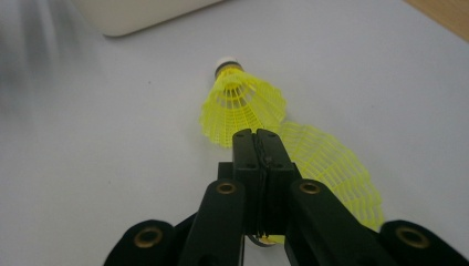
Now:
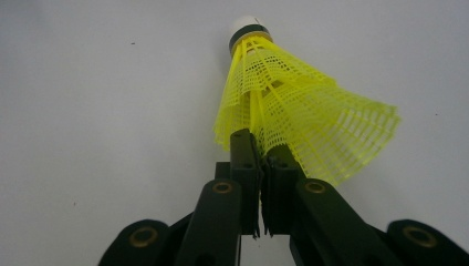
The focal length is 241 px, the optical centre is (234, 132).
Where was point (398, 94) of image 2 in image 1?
[342, 94]
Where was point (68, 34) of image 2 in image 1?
[110, 82]
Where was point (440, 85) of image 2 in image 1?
[378, 85]
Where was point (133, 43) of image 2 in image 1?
[150, 83]
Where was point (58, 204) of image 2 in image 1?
[100, 184]
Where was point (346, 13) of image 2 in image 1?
[299, 45]
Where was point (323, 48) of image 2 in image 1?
[281, 70]
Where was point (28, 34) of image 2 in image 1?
[88, 85]
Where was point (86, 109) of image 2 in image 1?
[120, 125]
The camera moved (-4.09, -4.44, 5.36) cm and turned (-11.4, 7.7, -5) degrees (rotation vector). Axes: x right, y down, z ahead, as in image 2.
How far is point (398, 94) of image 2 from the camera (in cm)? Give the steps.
Match in image 1: (342, 94)
Lens distortion: small
With the camera's turn undone = (342, 94) rotated by (11.4, -7.7, 5) degrees = (314, 54)
Disparity in x = 314 - 398 = -84 px
Pixels from centre = 314 - 234 = 80 px
Depth = (focal length · move right - pixels from centre · move ahead) / disparity = (241 · (-4.09) - 80 · 5.36) / (-84) = (-985.69 - 428.8) / (-84) = -1414.49 / (-84) = 16.8 cm
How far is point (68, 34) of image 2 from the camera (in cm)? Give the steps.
Match in image 1: (110, 82)
Lens distortion: small
With the camera's turn undone = (110, 82) rotated by (11.4, -7.7, 5) degrees = (62, 8)
Disparity in y = 8 - 34 = -26 px
Pixels from centre = 8 - 132 = -124 px
Depth = (focal length · move down - pixels from centre · move ahead) / disparity = (241 · (-4.44) - (-124) · 5.36) / (-26) = (-1070.04 - (-664.64)) / (-26) = -405.4 / (-26) = 15.6 cm
